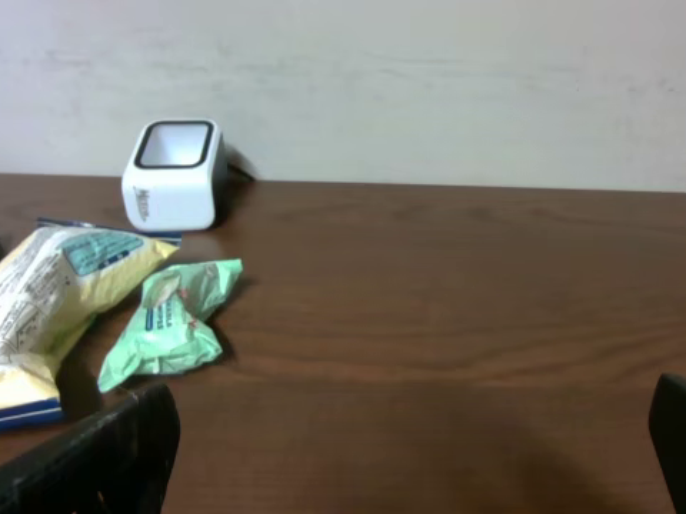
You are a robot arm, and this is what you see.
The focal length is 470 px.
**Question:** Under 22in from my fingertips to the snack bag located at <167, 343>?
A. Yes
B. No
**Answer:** A

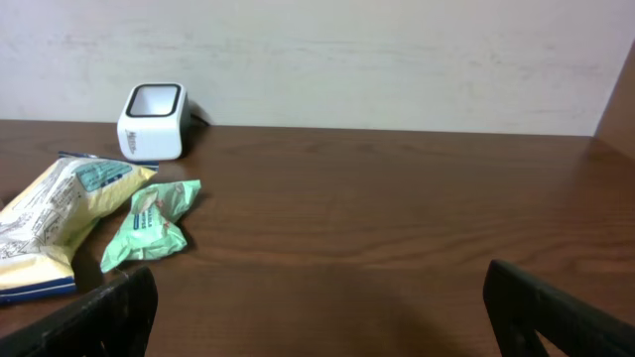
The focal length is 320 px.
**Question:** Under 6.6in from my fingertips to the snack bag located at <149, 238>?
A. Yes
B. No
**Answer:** B

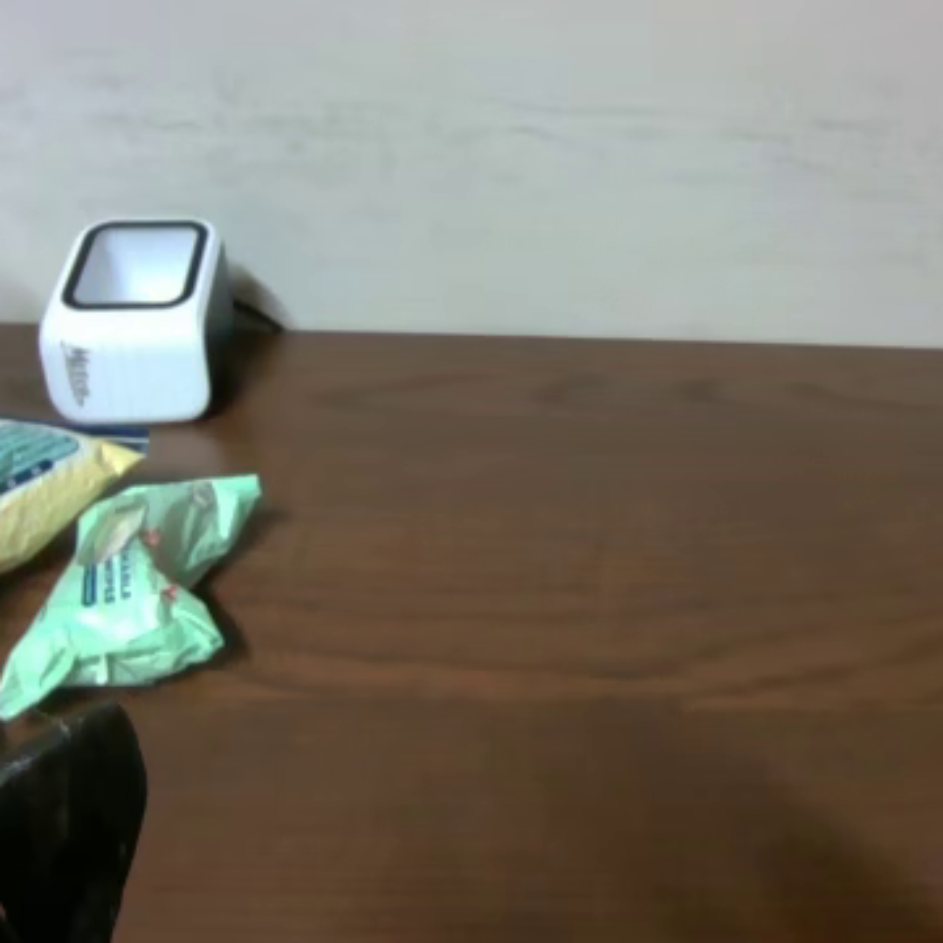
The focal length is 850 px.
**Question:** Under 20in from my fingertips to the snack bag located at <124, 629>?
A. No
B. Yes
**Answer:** B

